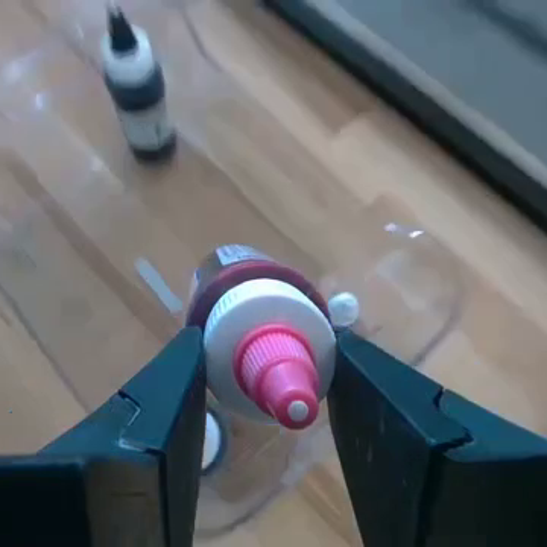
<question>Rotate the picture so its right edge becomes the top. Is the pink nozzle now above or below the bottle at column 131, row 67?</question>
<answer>above</answer>
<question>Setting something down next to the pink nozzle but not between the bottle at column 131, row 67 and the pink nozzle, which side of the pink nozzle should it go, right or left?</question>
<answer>right</answer>
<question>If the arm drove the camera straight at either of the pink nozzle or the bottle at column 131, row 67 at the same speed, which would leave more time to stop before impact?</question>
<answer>the bottle</answer>
